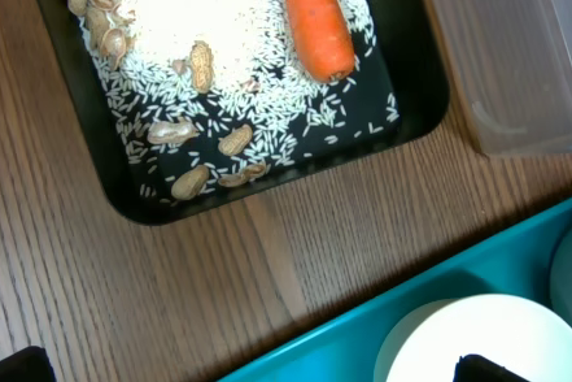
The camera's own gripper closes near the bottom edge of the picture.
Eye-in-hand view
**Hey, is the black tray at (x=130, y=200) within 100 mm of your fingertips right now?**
nope

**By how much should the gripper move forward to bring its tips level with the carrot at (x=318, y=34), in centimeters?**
17.6

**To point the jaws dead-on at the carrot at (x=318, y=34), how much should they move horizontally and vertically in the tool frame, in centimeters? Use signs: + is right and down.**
(+3.5, -6.3)

